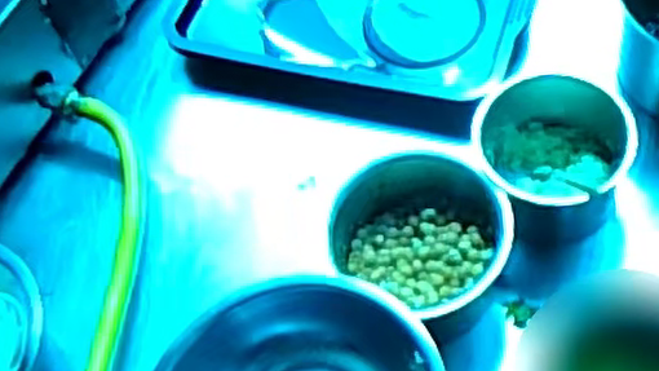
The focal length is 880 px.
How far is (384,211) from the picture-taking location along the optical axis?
2.271 ft

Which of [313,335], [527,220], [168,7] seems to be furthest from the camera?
[168,7]

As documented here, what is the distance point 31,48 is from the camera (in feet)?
2.489

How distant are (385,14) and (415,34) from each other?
0.036 metres

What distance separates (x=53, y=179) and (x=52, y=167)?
1.5cm

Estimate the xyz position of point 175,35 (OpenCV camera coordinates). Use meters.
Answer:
(-0.134, -0.134, 0.804)

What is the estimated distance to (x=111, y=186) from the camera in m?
0.759

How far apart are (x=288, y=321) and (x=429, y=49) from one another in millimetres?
321

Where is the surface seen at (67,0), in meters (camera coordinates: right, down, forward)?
(-0.217, -0.157, 0.779)

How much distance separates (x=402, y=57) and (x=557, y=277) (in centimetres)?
23.8

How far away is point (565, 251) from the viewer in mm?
673

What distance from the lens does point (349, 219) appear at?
2.139 ft

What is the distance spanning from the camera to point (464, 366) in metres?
0.630

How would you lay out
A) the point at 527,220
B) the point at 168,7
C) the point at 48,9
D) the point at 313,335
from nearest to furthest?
the point at 313,335
the point at 527,220
the point at 48,9
the point at 168,7

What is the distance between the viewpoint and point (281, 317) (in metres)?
0.549

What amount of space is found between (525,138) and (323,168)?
8.74 inches

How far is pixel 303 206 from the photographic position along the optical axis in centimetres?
84.2

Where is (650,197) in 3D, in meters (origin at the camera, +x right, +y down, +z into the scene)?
(0.280, 0.011, 0.736)

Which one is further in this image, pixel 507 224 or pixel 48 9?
pixel 48 9

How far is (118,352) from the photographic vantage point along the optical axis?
0.689 meters

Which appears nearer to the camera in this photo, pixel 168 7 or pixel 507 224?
pixel 507 224

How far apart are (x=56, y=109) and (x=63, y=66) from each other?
0.044 meters

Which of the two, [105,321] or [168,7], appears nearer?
[105,321]
